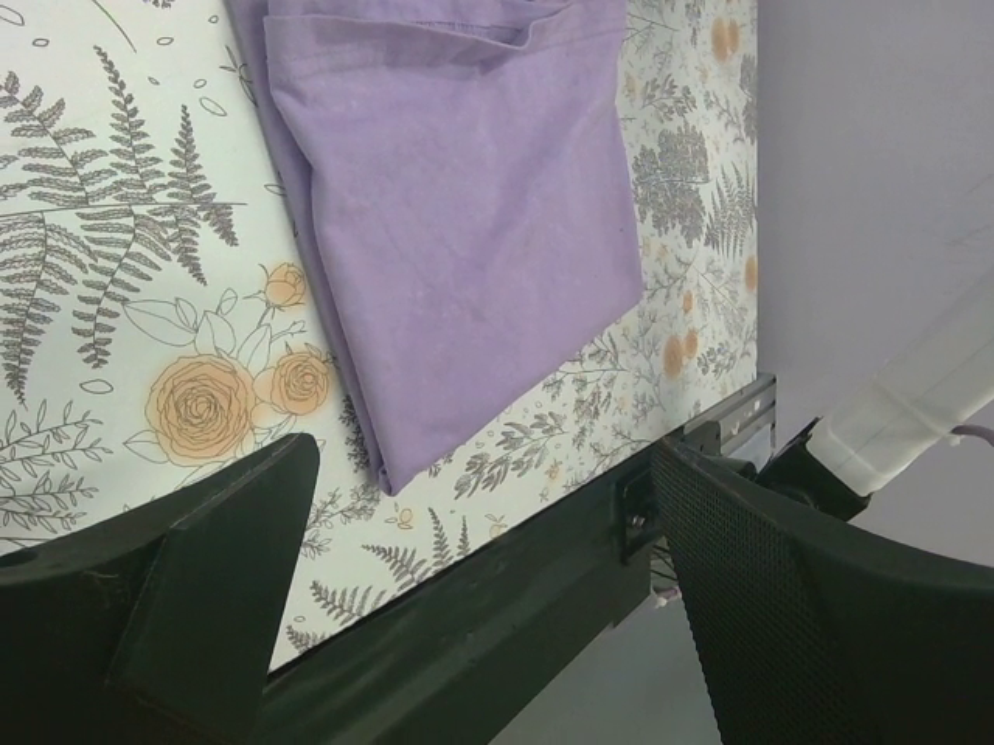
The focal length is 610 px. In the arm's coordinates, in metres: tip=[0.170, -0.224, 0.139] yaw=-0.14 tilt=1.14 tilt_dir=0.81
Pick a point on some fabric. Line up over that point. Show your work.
Fabric: pixel (443, 132)
Where the gripper would land: (223, 415)
Error right in the image ~ 0.098 m
Error up in the image ~ 0.126 m
Image right, in the arm's axes = (cos(yaw), sin(yaw)) = (cos(-0.14), sin(-0.14)) = (0.990, -0.140)
Image up, in the arm's axes = (-sin(yaw), cos(yaw)) = (0.140, 0.990)
Move = error right * image right + error up * image up = 0.098 * (0.990, -0.140) + 0.126 * (0.140, 0.990) = (0.115, 0.111) m
New position = tip + move = (0.170, -0.224) + (0.115, 0.111) = (0.285, -0.113) m
Distance to move = sqrt(0.115**2 + 0.111**2) = 0.160 m
Lined up before moving (within 0.02 m)? 0.160 >= 0.02, so no
